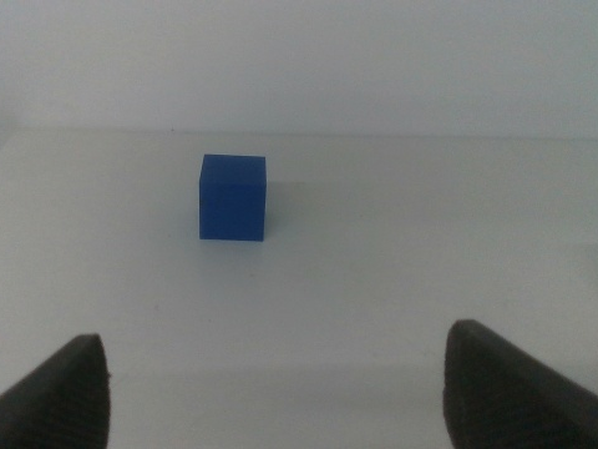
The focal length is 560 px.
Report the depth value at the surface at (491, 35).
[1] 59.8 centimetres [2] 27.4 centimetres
1
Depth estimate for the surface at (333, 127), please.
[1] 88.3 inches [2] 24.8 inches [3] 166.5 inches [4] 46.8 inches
2
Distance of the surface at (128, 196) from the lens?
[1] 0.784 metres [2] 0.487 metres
2
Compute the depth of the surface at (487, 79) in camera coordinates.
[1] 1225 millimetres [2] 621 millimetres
2
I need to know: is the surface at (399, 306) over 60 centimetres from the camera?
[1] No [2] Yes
1
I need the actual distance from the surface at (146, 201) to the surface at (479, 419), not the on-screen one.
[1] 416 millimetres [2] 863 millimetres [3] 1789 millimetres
1
